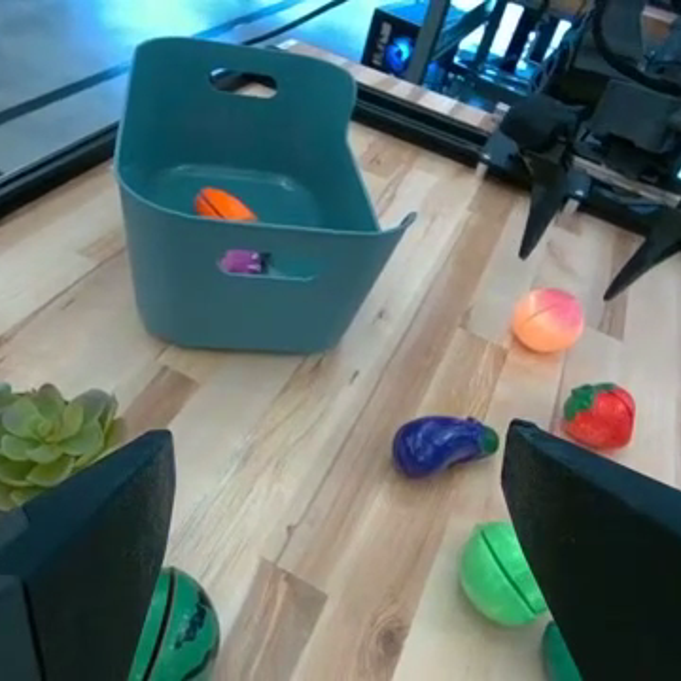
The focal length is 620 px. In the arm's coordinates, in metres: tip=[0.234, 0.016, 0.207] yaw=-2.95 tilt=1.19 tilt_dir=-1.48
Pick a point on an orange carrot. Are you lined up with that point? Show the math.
Orange carrot: at (222, 201)
Where the gripper would land if lowered vertically: below the image
Gap right in the image ≈ -0.017 m
Gap up in the image ≈ 0.392 m
Image right, in the arm's axes = (cos(yaw), sin(yaw)) = (cos(-2.95), sin(-2.95)) = (-0.982, -0.190)
Image up, in the arm's axes = (-sin(yaw), cos(yaw)) = (0.190, -0.982)
Move = gap right * image right + gap up * image up = -0.017 * (-0.982, -0.190) + 0.392 * (0.190, -0.982) = (0.091, -0.382) m
Target = tip + move = (0.234, 0.016) + (0.091, -0.382) = (0.325, -0.366) m
Distance to move = sqrt(0.091^2 + (-0.382)^2) = 0.393 m
Lined up (within 0.02 m)? 0.393 >= 0.02, so no
